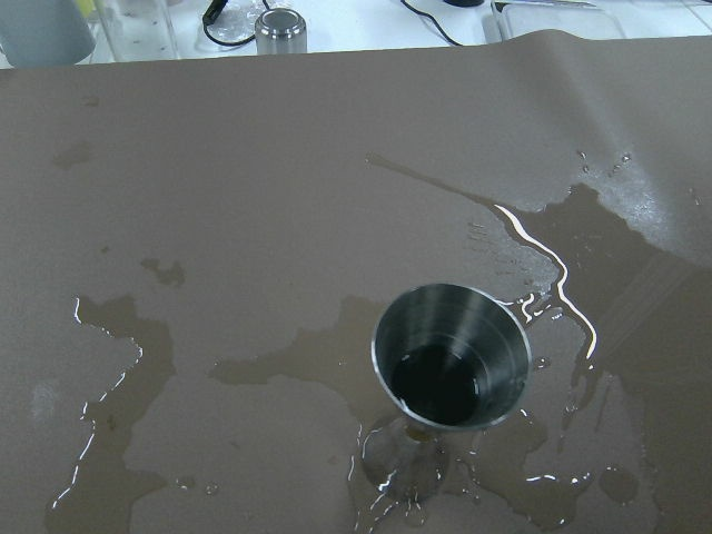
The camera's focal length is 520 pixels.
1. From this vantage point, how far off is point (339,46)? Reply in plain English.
It's 63.2 cm away.
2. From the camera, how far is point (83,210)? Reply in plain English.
I'd estimate 32.7 cm.
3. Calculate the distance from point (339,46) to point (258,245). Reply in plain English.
It comes to 40.9 cm.
